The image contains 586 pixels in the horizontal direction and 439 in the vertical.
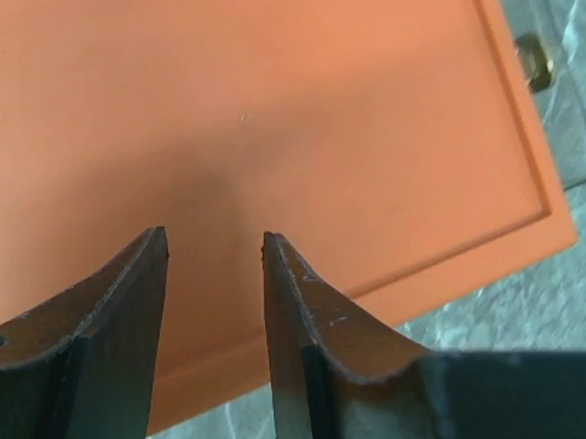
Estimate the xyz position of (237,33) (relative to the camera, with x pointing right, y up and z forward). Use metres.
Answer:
(-0.018, 0.062, 0.180)

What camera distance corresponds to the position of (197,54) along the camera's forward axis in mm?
174

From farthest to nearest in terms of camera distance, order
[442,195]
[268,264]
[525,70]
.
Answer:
1. [525,70]
2. [442,195]
3. [268,264]

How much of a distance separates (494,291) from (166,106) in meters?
0.30

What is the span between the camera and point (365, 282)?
0.634ft

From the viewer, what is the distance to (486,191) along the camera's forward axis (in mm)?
215

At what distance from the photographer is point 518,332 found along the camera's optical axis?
15.83 inches

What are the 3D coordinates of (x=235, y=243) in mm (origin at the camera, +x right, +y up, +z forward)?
(-18, -7, 176)

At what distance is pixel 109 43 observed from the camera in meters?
0.16

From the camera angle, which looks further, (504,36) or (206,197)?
(504,36)

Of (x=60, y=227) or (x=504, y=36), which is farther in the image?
(x=504, y=36)

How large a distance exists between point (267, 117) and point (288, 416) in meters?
0.11

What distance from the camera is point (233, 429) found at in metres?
0.32

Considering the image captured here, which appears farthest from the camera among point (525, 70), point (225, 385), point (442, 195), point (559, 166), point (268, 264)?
point (559, 166)

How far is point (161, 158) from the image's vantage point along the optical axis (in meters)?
0.17

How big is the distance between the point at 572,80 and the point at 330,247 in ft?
1.11

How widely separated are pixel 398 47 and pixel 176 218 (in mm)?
103

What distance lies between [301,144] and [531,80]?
0.24 metres

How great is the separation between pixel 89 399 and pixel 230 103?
12.1 centimetres

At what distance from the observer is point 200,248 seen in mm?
172

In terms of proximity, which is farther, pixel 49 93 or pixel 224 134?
pixel 224 134

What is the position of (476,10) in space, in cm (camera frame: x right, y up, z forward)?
(7.1, 8.1, 21.9)

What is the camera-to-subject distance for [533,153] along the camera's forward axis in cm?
22.1
